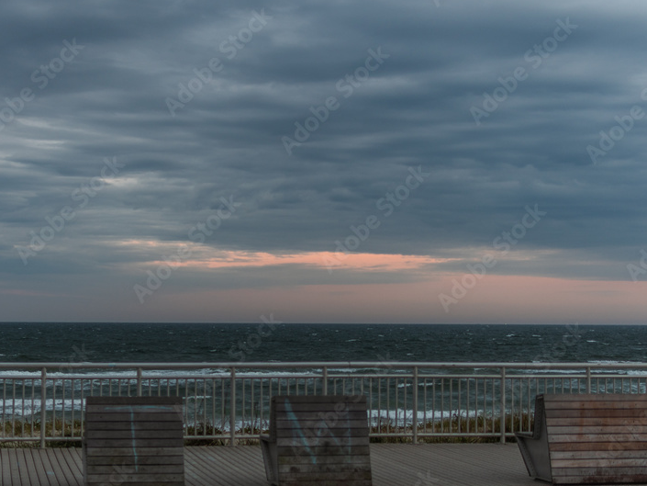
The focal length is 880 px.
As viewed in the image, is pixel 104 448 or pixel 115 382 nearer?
pixel 104 448

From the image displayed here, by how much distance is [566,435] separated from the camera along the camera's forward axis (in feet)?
31.8

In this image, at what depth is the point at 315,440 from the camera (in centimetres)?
932

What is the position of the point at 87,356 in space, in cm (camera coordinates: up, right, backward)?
(-829, -1716, -6319)

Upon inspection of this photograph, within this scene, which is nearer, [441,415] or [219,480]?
[219,480]

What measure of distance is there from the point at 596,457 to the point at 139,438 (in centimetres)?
491

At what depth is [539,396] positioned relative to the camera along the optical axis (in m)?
9.83

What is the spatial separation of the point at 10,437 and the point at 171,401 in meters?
3.91

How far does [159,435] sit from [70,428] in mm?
4090

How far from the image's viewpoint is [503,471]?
10.7 metres

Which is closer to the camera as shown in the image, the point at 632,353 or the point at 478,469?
the point at 478,469

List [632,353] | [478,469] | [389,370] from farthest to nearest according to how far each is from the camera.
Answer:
[632,353], [389,370], [478,469]

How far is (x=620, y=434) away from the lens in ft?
32.4

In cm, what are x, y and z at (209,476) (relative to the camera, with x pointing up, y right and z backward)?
(-269, -131, -1008)

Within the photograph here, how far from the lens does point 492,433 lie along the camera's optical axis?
44.4ft

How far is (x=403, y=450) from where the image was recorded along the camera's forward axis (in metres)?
12.6

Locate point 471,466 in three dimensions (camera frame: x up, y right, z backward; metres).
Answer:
(-2.79, 1.84, -11.15)

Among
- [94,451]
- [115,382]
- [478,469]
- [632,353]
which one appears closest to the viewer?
[94,451]

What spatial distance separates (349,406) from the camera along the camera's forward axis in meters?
9.51

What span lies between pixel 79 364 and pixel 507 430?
6754mm

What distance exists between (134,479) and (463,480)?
3.70 meters

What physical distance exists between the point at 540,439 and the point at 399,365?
343 cm

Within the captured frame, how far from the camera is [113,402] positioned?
9.12 metres
